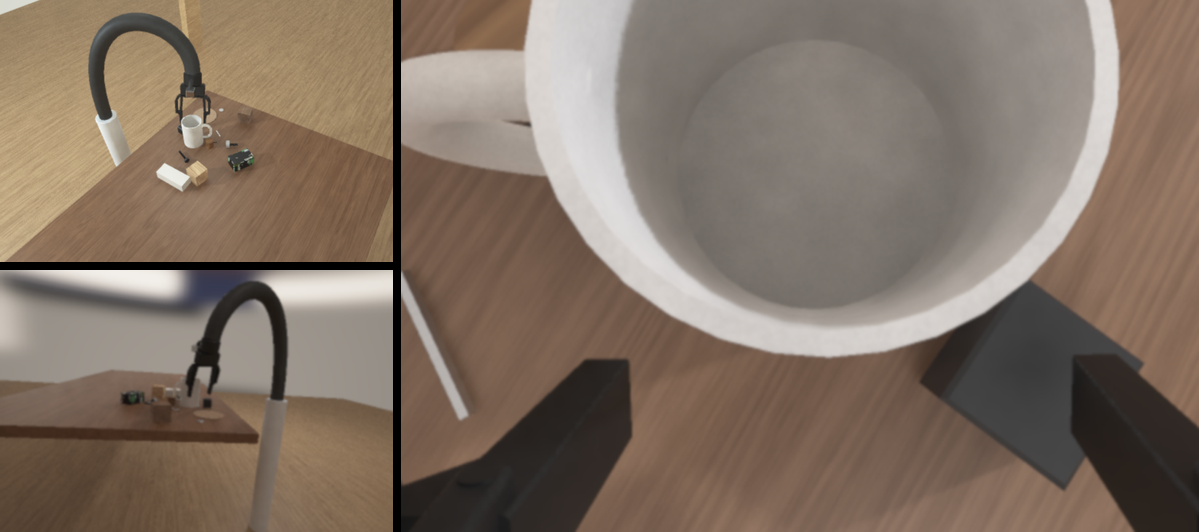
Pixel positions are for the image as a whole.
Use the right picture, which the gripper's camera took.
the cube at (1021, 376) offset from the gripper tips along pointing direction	0.017 m.
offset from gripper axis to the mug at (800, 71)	Left by 0.012 m and up by 0.060 m.
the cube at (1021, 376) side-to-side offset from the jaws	Right by 0.035 m.
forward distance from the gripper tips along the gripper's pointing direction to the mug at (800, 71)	0.060 m.
